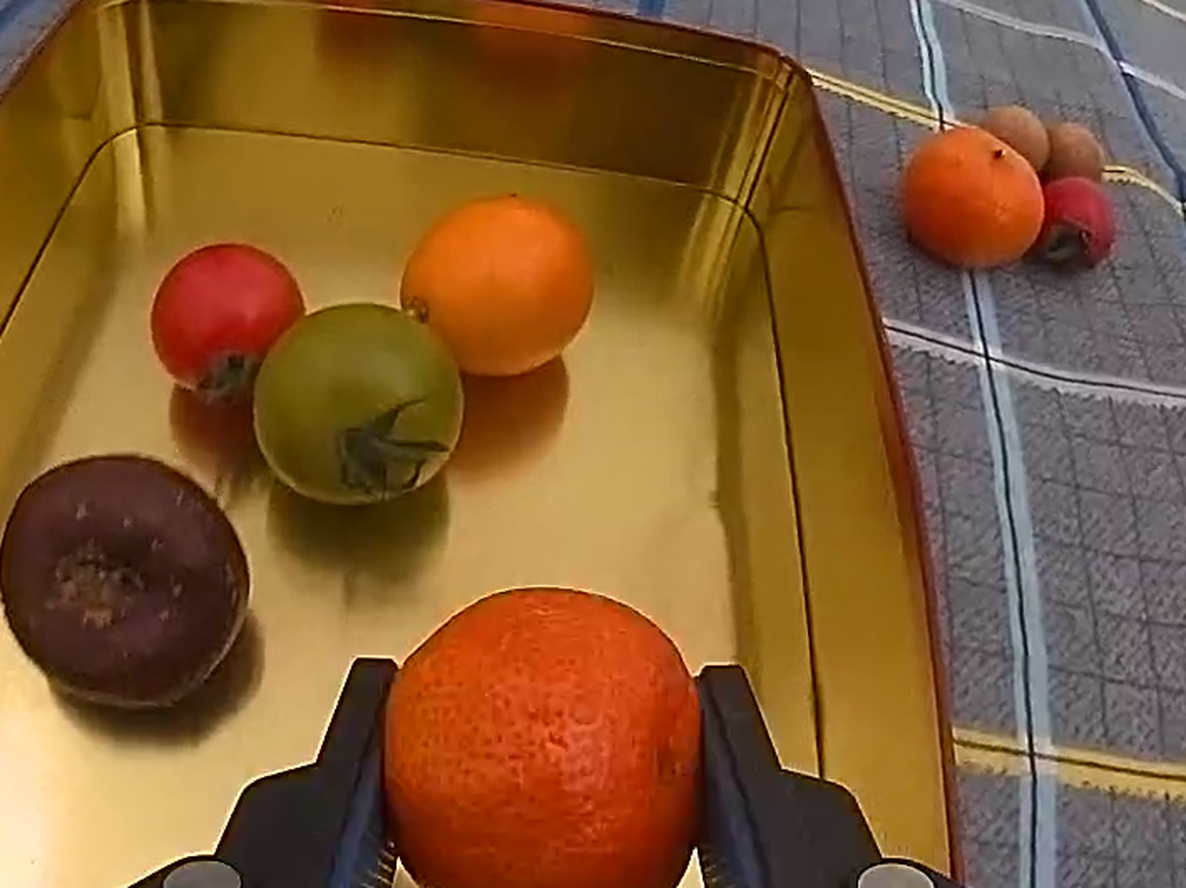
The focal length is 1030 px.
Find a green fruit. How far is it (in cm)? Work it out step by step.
Pixel: (357, 403)
Opposite edges: (253, 404), (462, 404)
Size in the image = 462 - 253 = 209 px
True size ≈ 3.7 cm
Distance from the camera = focal length * true size / size in the image = 1030 * 3.7 / 209 = 18.2 cm
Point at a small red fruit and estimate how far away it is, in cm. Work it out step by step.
Pixel: (226, 298)
Opposite edges: (175, 380), (264, 250)
Size in the image = sqrt((264 - 175)^2 + (380 - 250)^2) = 158 px
True size ≈ 3.1 cm
Distance from the camera = focal length * true size / size in the image = 1030 * 3.1 / 158 = 20.2 cm
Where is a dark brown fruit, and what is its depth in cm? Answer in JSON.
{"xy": [124, 577], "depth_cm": 15.1}
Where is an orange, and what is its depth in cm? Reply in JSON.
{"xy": [542, 721], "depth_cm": 9.3}
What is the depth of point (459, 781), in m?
0.09
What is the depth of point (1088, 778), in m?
0.18
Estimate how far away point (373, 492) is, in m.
0.18
